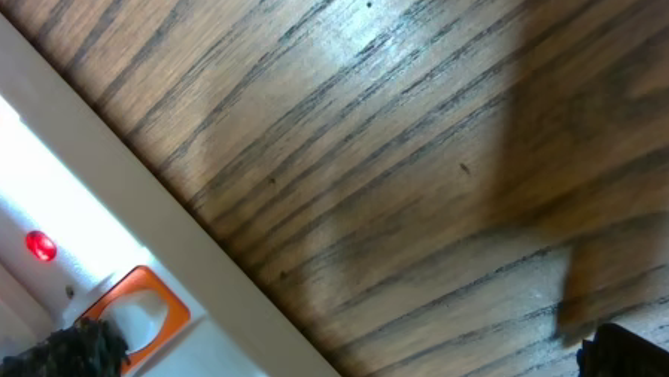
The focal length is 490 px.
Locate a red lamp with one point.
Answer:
[37, 246]

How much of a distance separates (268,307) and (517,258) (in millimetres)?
58

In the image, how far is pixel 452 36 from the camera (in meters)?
0.085

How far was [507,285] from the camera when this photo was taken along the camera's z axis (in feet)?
0.333

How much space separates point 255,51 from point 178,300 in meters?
0.053

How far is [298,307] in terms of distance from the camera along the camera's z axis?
0.386 ft

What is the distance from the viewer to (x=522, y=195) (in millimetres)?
93

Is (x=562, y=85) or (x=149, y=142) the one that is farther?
(x=149, y=142)

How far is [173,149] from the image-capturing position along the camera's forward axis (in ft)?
0.361

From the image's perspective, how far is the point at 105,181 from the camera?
102mm

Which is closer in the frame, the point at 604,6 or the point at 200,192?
the point at 604,6

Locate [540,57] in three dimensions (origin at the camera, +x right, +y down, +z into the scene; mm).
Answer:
(36, -23, 83)

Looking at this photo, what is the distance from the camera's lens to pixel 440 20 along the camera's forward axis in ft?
0.278

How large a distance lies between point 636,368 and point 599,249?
0.076 ft

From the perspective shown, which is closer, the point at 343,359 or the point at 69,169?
the point at 69,169

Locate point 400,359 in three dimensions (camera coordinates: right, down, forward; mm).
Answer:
(16, 41, 116)

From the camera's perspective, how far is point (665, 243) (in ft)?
0.294

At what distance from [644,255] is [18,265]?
12.3cm
